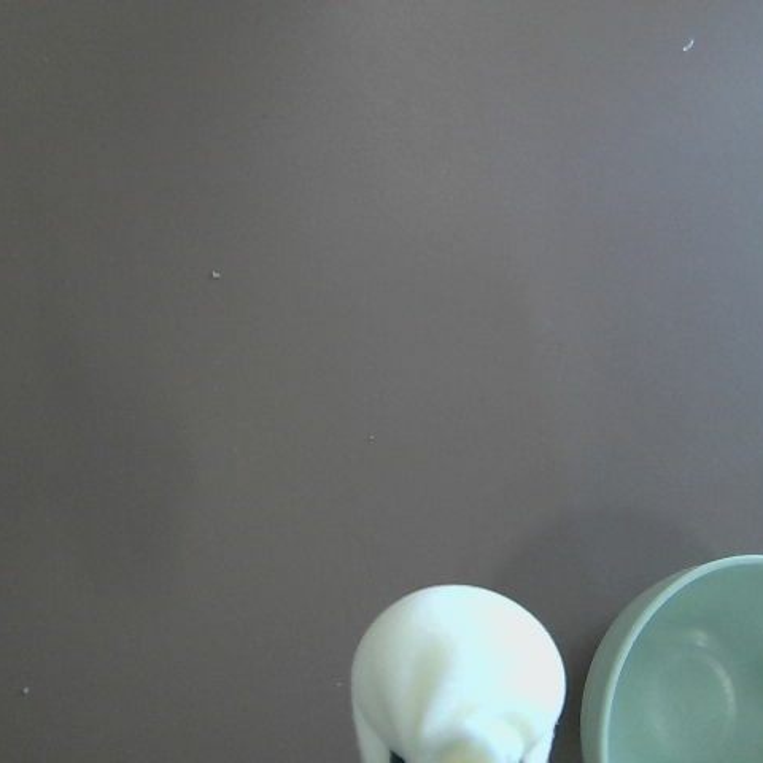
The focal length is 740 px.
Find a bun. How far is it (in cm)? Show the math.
Position in the image: (460, 668)
Edges: (352, 673), (565, 673)
Size in the image = 565 - 352 = 213 px
Physical size ≈ 3.7 cm
Depth = focal length · physical size / size in the image = 740 · 3.7 / 213 = 12.9 cm
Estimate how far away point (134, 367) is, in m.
0.297
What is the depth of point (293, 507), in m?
0.301
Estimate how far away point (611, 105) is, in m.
0.373
